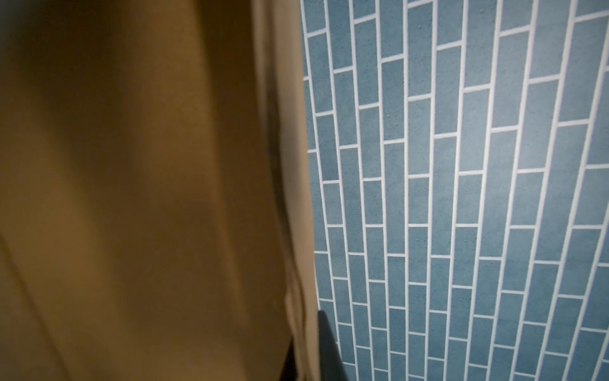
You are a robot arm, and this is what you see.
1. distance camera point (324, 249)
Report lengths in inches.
That's 19.6 in.
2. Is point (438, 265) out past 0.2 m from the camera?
Yes.
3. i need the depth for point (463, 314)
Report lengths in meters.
Roughly 0.449 m from the viewpoint.
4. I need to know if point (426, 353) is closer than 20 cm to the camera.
No.
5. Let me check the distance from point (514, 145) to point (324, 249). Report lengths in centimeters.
About 38.1 cm, straight-line.
